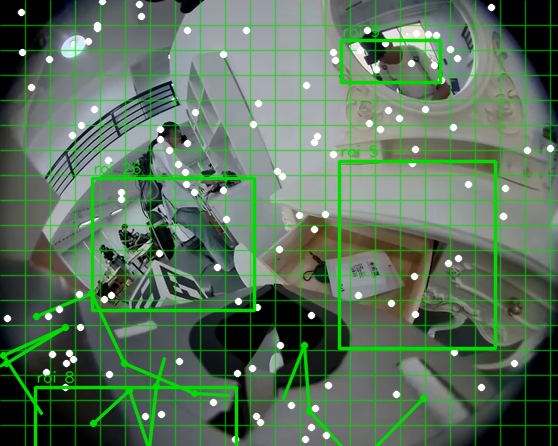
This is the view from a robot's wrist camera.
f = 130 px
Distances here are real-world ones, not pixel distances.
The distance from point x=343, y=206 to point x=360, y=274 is 15 cm.
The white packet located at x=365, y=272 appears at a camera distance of 24 cm.
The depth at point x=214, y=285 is 124 cm.
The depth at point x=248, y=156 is 94 cm.
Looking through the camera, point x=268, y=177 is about 107 cm away.
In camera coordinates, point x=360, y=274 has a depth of 24 cm.
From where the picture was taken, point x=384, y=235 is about 27 cm away.
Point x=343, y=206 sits 25 cm from the camera.
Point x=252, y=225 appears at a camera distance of 109 cm.
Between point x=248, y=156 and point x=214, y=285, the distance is 130 cm.
